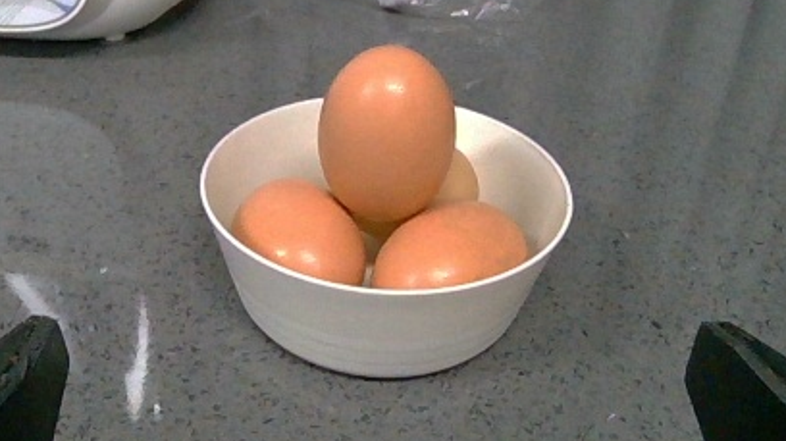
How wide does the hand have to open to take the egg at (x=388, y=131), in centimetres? That'd be about 4.2 cm.
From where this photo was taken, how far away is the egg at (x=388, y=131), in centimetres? Looks like 22.9 cm.
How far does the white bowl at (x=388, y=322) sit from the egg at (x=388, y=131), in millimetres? ~56 mm
